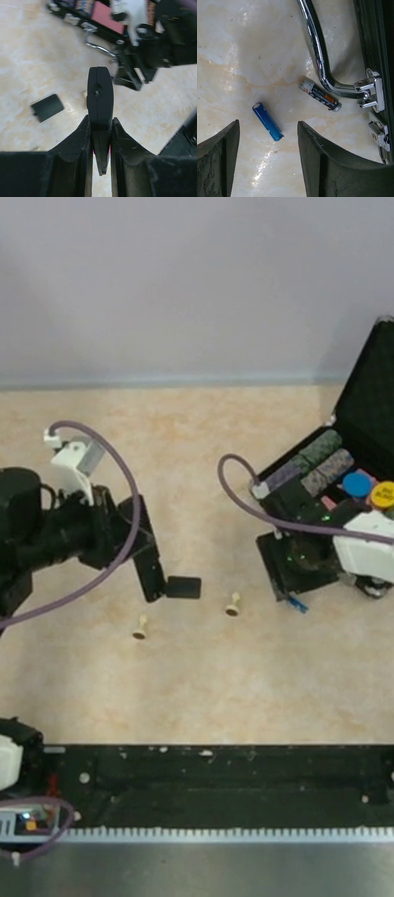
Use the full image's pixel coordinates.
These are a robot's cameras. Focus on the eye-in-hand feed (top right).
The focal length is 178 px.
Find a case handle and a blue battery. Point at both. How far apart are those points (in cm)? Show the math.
Case handle: pixel (316, 53), depth ~ 13.5 cm
Blue battery: pixel (267, 121), depth ~ 16.5 cm
Offset in the image plane ~ 6.7 cm
Depth offset = 16.5 - 13.5 = 3.0 cm
Straight-line distance = sqrt(offset in the image plane**2 + depth offset**2) = sqrt(6.7**2 + 3.0**2) = 7.3 cm
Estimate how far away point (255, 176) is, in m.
0.21
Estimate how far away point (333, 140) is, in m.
0.19
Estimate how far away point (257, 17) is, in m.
0.13
